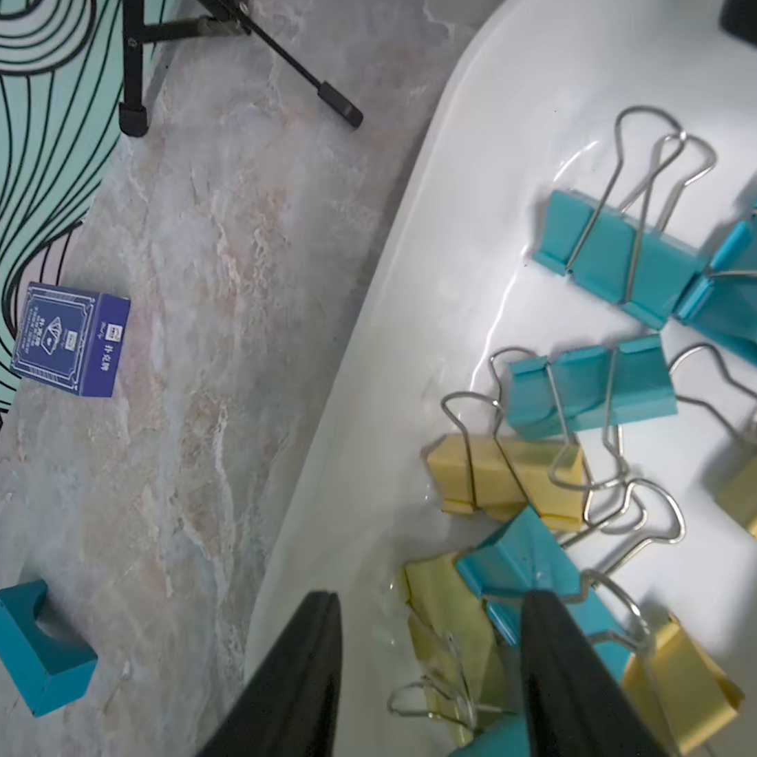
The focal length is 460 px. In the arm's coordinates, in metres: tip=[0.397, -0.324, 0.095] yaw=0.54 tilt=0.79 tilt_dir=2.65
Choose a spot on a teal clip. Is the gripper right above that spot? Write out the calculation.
Teal clip: at (519, 561)
Where the gripper would land: (518, 551)
Offset right in the picture ~ 0.000 m
Offset up in the picture ~ -0.002 m
Picture right, in the arm's axes = (cos(yaw), sin(yaw)) = (cos(0.54), sin(0.54)) = (0.858, 0.514)
Picture up, in the arm's axes = (-sin(yaw), cos(yaw)) = (-0.514, 0.858)
Move = offset right * picture right + offset up * picture up = 0.000 * (0.858, 0.514) + (-0.002) * (-0.514, 0.858) = (0.001, -0.002) m
New position = tip + move = (0.397, -0.324) + (0.001, -0.002) = (0.398, -0.326) m
Distance to move = sqrt(0.001**2 + (-0.002)**2) = 0.002 m
Lined up (within 0.02 m)? 0.002 < 0.02, so yes
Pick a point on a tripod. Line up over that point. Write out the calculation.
Tripod: at (177, 25)
Where the gripper would land: (518, 551)
Offset right in the picture ~ -0.181 m
Offset up in the picture ~ 0.252 m
Picture right, in the arm's axes = (cos(yaw), sin(yaw)) = (cos(0.54), sin(0.54)) = (0.858, 0.514)
Picture up, in the arm's axes = (-sin(yaw), cos(yaw)) = (-0.514, 0.858)
Move = offset right * picture right + offset up * picture up = -0.181 * (0.858, 0.514) + 0.252 * (-0.514, 0.858) = (-0.285, 0.123) m
New position = tip + move = (0.397, -0.324) + (-0.285, 0.123) = (0.112, -0.201) m
Distance to move = sqrt((-0.285)**2 + 0.123**2) = 0.310 m
Already lined up (within 0.02 m)? 0.310 >= 0.02, so no
